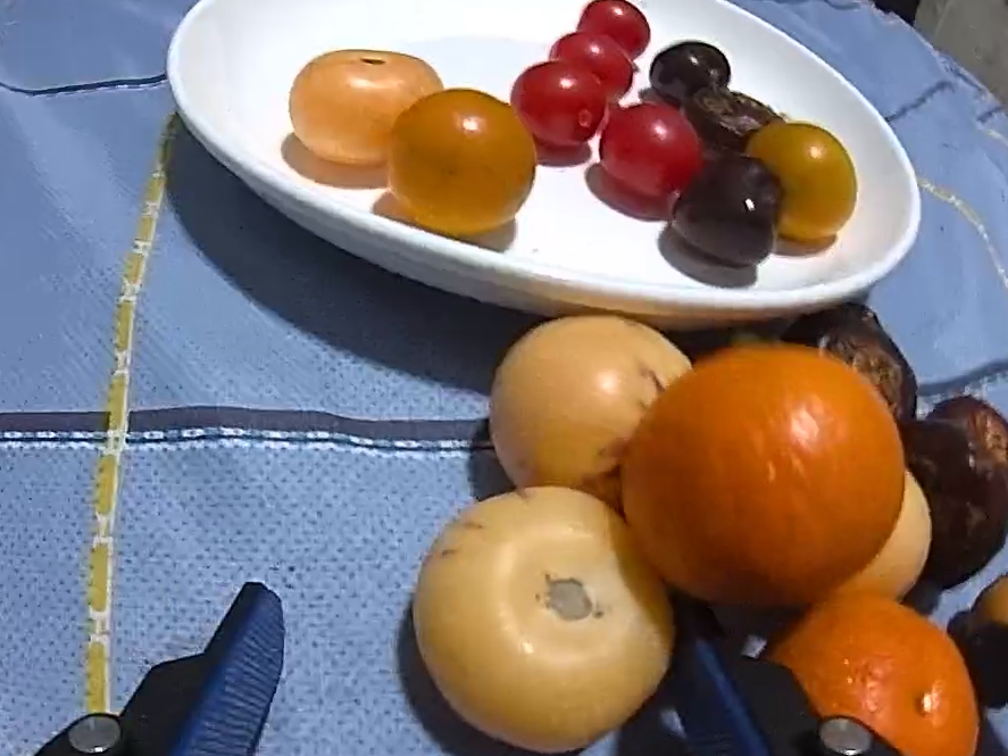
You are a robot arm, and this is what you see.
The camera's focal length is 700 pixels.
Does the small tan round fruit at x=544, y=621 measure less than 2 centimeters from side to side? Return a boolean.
False
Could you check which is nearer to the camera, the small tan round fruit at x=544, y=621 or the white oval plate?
Closer: the small tan round fruit
